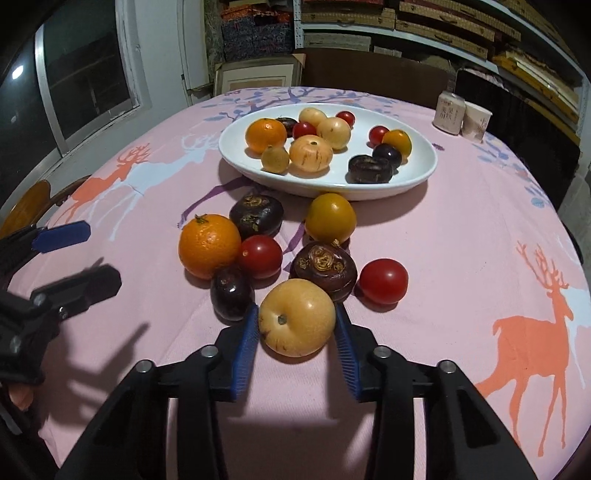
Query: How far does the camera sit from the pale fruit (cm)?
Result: It's 10 cm away.
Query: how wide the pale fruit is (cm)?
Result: Approximately 4 cm.
